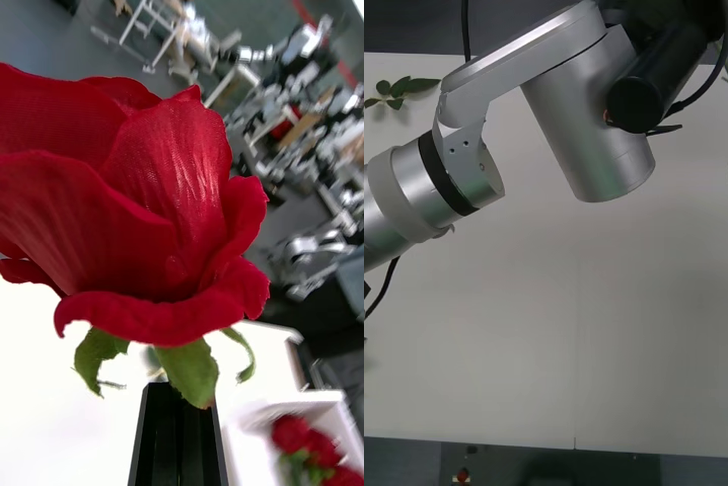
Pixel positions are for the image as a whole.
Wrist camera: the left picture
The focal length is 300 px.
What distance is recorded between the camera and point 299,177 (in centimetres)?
530.8

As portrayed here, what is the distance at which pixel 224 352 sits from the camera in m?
0.650

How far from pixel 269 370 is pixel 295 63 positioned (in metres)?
2.281

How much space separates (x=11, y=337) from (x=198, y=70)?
17.082ft

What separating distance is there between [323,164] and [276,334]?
128.4 centimetres

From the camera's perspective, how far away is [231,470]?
1.582ft

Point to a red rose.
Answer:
(129, 228)

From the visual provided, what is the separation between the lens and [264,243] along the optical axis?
3058 mm

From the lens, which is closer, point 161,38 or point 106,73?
point 106,73

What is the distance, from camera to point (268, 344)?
777mm

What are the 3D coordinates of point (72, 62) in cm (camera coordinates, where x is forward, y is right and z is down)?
(264.2, -96.1, -162.1)

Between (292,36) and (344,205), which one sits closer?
(344,205)

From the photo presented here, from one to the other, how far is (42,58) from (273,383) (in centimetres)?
276.9

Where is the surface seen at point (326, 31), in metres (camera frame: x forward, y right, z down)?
(2.173, 1.079, -1.565)

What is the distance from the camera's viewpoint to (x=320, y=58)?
2.064m

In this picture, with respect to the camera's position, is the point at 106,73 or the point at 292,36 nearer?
the point at 292,36

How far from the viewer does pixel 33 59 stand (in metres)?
2.260

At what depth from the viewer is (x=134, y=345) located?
1.685 feet
